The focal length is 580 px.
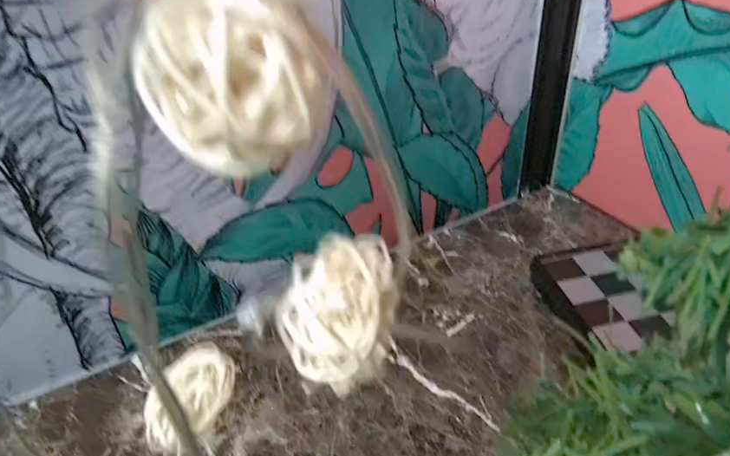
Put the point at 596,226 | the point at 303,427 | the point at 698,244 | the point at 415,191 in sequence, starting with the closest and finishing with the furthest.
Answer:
1. the point at 698,244
2. the point at 303,427
3. the point at 596,226
4. the point at 415,191

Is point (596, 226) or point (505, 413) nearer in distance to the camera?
point (505, 413)

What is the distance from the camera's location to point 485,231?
0.655 m

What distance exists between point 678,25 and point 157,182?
50.8 centimetres

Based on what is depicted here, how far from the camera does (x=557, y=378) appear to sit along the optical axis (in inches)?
18.48

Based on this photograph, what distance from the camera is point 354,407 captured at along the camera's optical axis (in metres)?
0.452

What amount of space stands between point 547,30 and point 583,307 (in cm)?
33.6

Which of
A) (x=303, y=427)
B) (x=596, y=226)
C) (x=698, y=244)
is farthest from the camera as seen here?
(x=596, y=226)

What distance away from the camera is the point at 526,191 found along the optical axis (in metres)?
0.787

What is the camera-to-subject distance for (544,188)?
0.726 m

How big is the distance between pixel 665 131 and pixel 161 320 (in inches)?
21.70

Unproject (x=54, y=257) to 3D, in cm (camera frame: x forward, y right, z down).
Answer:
(50.7, -26.2, 2.8)

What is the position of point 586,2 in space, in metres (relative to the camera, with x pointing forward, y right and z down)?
(0.683, 0.241, -0.218)

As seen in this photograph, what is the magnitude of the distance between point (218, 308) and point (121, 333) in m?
0.097

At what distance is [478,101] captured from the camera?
0.703 m

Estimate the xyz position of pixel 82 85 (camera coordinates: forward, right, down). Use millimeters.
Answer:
(472, -209, -92)

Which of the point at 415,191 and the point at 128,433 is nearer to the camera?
the point at 128,433

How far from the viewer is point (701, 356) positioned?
131 millimetres

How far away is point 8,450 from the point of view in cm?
42.9

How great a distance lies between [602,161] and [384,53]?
0.290m

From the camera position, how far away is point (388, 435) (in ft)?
1.398

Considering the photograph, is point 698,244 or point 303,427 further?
point 303,427

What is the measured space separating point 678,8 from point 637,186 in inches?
6.58
